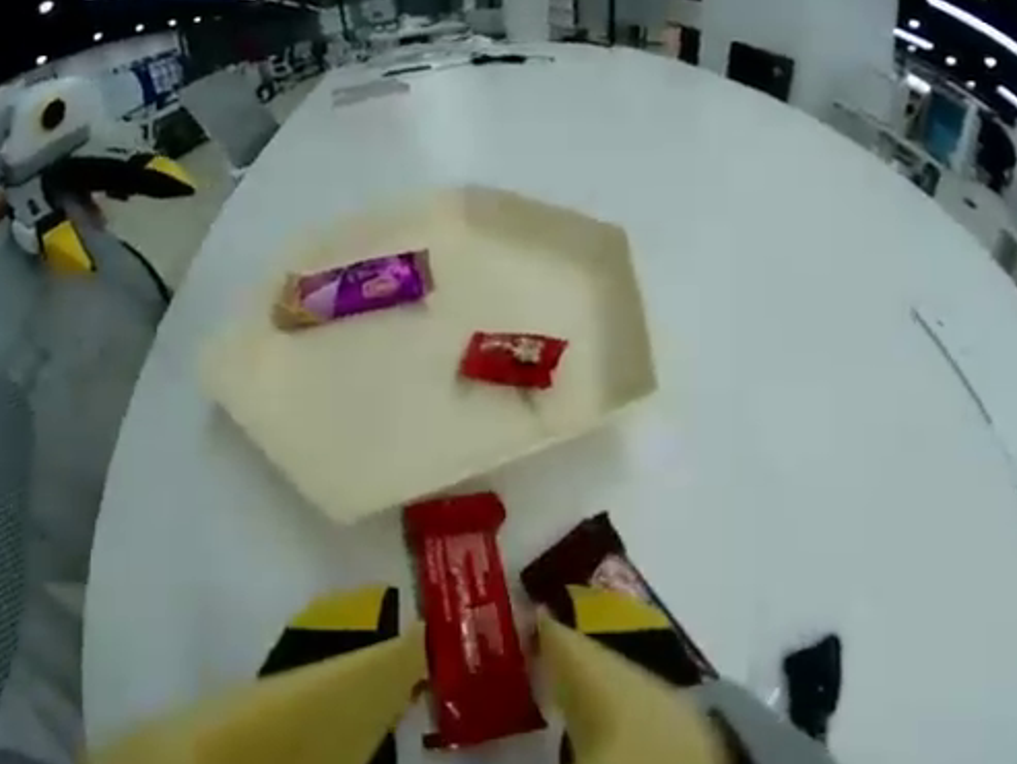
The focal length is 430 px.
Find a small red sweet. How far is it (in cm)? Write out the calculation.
Pixel: (514, 360)
Endpoints: (466, 350), (557, 366)
Apparent span = sqrt((557 - 466)**2 + (366 - 350)**2) = 92 px
True span ~ 4.0 cm
Distance = focal length * true span / apparent span = 430 * 4.0 / 92 = 18.7 cm
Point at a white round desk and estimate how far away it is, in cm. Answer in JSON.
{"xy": [819, 285], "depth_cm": 22.9}
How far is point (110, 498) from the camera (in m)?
0.168
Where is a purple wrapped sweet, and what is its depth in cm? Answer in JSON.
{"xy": [355, 285], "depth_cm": 21.6}
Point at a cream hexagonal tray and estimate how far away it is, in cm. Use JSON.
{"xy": [291, 416], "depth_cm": 18.7}
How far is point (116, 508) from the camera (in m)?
0.164
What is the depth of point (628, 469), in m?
0.163
